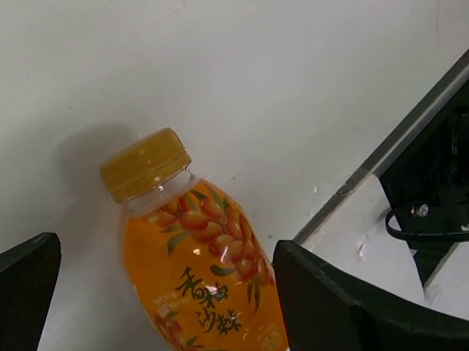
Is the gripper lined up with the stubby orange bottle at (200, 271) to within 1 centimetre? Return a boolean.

false

